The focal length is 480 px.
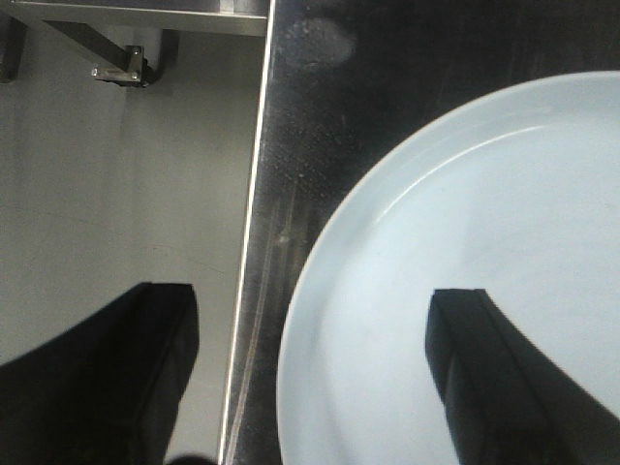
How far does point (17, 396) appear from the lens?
69 mm

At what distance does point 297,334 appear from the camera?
14.7 cm

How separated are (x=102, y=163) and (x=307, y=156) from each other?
104.6 centimetres

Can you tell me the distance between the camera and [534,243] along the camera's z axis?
14.6cm

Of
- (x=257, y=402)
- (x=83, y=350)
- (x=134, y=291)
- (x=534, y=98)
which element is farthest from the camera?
(x=257, y=402)

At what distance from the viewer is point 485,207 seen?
148 millimetres

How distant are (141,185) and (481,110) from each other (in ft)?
3.37

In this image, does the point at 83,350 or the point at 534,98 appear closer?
the point at 83,350

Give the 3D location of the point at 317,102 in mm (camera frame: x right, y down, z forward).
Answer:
(7, -36, 163)

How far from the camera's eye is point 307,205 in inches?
6.39

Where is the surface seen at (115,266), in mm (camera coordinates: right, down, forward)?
(-408, 130, 1081)

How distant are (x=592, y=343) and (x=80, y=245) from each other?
1.12 metres

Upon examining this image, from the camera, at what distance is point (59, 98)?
1.12m

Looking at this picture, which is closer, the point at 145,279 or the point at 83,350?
the point at 83,350

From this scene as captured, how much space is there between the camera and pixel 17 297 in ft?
3.64

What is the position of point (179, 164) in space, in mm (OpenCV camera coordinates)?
(-265, -101, 1078)

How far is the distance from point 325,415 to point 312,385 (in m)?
0.01

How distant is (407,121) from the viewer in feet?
0.52

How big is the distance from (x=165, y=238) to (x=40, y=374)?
3.373ft

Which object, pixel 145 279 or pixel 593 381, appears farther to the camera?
pixel 145 279

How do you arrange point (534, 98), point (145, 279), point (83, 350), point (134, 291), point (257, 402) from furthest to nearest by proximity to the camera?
point (145, 279) > point (257, 402) > point (534, 98) > point (134, 291) > point (83, 350)

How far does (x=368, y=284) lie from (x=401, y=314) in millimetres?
14

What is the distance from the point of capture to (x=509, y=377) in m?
0.08
